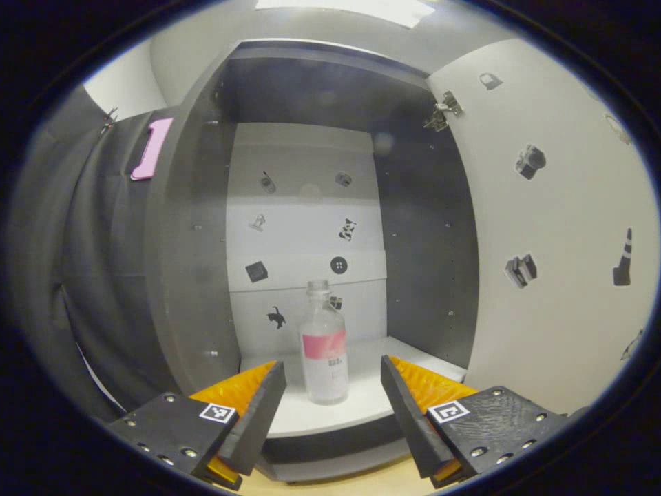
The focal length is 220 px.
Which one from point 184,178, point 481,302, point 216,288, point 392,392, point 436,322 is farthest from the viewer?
point 436,322

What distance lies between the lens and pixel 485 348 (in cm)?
23.2

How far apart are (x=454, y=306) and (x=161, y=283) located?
39.5 cm

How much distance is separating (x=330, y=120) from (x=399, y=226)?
1.164 ft

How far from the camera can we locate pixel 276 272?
0.46 meters

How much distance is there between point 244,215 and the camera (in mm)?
449

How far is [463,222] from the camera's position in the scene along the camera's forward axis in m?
0.30

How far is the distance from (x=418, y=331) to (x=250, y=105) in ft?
2.21

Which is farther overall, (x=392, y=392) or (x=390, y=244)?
(x=390, y=244)

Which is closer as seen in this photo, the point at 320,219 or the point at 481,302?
the point at 481,302

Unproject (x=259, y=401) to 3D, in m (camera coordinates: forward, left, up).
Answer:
(0.085, 0.038, -0.092)

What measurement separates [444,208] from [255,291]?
16.40 inches

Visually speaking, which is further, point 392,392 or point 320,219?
point 320,219

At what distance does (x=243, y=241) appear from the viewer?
1.461ft

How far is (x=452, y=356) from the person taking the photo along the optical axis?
31.0cm

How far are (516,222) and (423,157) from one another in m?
0.24

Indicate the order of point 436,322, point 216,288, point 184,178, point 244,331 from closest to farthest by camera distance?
point 184,178 < point 216,288 < point 436,322 < point 244,331

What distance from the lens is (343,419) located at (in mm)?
210

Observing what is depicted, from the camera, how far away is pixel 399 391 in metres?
0.09

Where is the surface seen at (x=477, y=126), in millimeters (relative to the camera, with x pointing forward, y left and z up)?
(219, -212, 202)

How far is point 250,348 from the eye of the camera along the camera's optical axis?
0.43 meters

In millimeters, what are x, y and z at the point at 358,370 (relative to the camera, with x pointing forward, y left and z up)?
(358, -53, -264)

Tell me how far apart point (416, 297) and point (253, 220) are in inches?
15.52
